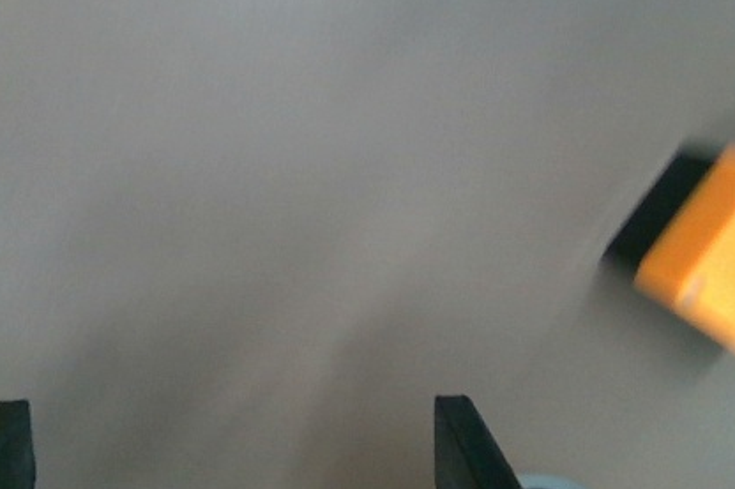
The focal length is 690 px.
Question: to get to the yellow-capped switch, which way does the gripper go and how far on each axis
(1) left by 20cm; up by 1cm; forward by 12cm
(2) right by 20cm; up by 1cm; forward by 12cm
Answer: (2) right by 20cm; up by 1cm; forward by 12cm

